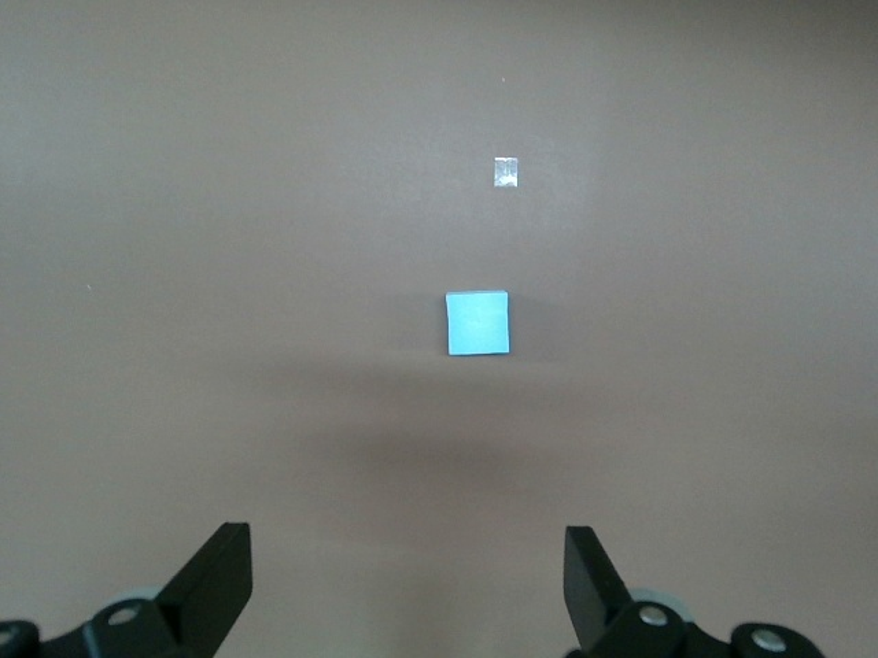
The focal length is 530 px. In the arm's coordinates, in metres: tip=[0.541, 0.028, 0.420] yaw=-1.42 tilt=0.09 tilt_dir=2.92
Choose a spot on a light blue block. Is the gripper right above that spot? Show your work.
Light blue block: pixel (476, 311)
Where the gripper would land: (446, 326)
Offset right in the picture ≈ 0.032 m
Offset up in the picture ≈ 0.022 m
Picture right, in the arm's axes = (cos(yaw), sin(yaw)) = (cos(-1.42), sin(-1.42)) = (0.150, -0.989)
Picture up, in the arm's axes = (-sin(yaw), cos(yaw)) = (0.989, 0.150)
Move = offset right × picture right + offset up × picture up = 0.032 × (0.150, -0.989) + 0.022 × (0.989, 0.150) = (0.027, -0.028) m
Target = tip + move = (0.541, 0.028) + (0.027, -0.028) = (0.568, 0.000) m
Distance to move = √(0.027² + (-0.028)²) = 0.039 m
Lined up (within 0.02 m)? 0.039 ≥ 0.02, so no
